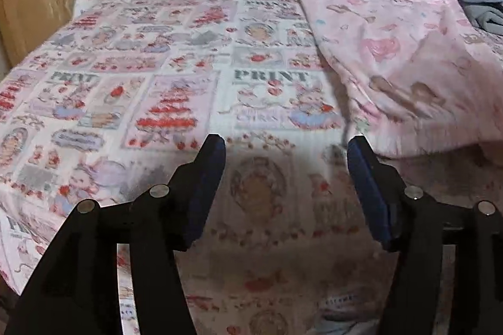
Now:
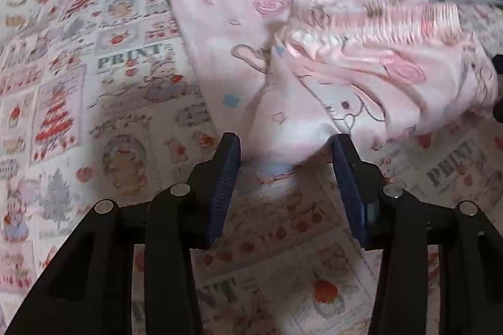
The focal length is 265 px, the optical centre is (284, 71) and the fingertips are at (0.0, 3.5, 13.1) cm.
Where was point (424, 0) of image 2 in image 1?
[468, 28]
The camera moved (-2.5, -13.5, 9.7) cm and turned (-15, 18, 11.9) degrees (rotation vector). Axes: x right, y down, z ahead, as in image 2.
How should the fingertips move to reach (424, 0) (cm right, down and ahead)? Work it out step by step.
In image 1: (468, 28)
Lens distortion: too large to triangulate
Estimated depth ≈ 26.9 cm
Right of the camera ≈ 16.3 cm
Down from the camera ≈ -8.3 cm
Offset = (right, down, depth) - fingertips = (16.3, -8.3, 26.9) - (0.0, 3.5, 13.1) = (16.3, -11.8, 13.8) cm
Between the fingers? no
